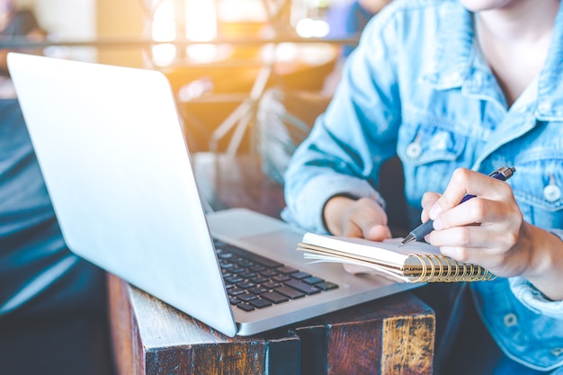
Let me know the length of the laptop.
Roughly 0.368 m
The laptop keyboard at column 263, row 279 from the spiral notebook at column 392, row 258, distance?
Roughly 0.167 m
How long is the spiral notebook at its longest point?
Roughly 0.176 m
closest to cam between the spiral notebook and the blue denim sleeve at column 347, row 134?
The spiral notebook
